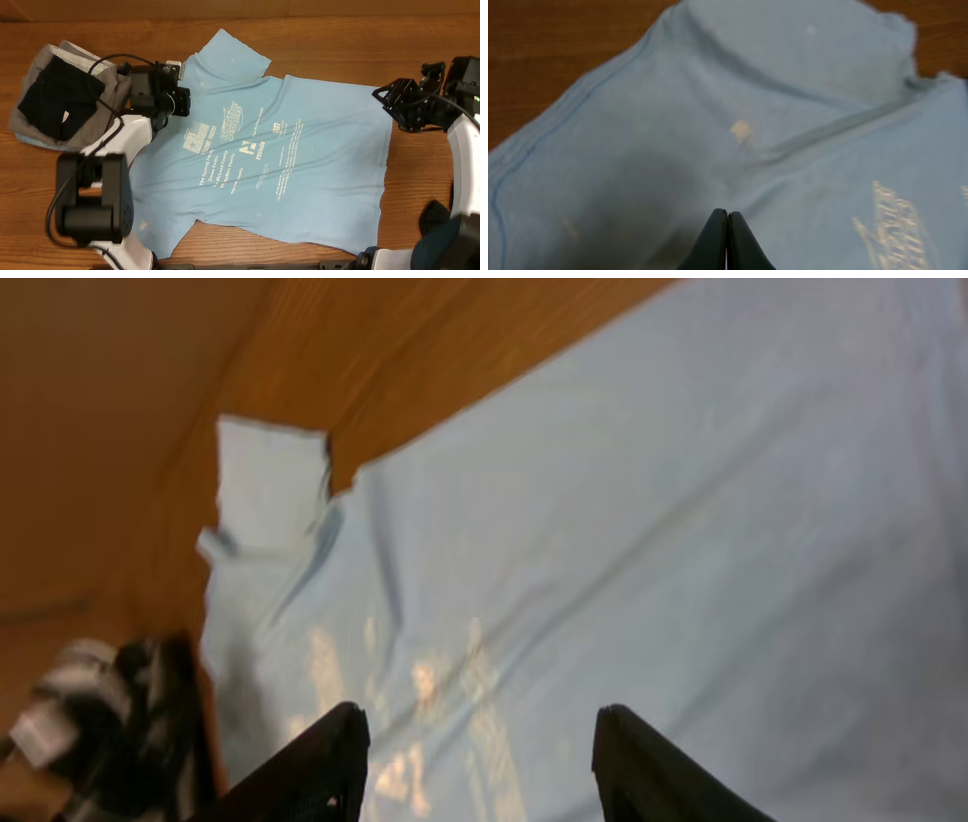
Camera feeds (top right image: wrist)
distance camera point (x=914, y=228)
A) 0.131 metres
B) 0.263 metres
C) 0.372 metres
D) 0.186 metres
D
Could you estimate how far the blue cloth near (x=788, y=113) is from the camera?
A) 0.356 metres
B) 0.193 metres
B
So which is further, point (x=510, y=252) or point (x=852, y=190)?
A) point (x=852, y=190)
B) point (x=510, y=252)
A
